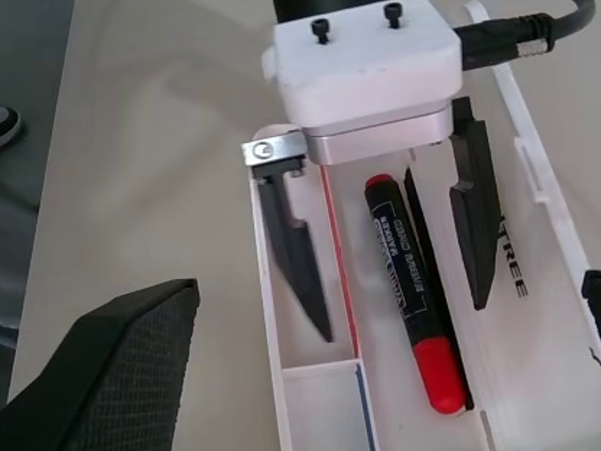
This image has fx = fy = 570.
How far away from the viewer does the point at (207, 161) sit in cm? Answer: 33.1cm
If I'm looking through this camera, how far away is the point at (146, 437) in cm? Answer: 7.7cm
So which is further, the point at (386, 181) or the point at (78, 29)? Answer: the point at (78, 29)
Between the point at (483, 440) and the point at (181, 291), which is at greater depth? Answer: the point at (483, 440)
The point at (23, 396) is how far from the camera in cm? Answer: 6.4cm
What is the true 3D distance from the point at (386, 181) to the point at (483, 440) in cm? Answer: 13.6cm
Distance from the point at (207, 161) to the point at (181, 291) in cm? Answer: 24.1cm
